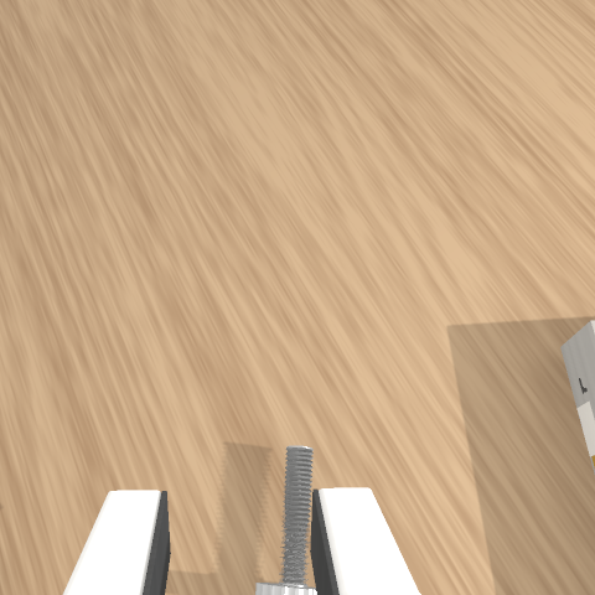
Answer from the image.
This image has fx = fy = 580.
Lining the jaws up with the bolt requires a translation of fourteen millimetres to the right and thirty-three millimetres down.
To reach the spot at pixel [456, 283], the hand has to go right.
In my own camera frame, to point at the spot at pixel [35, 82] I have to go up.
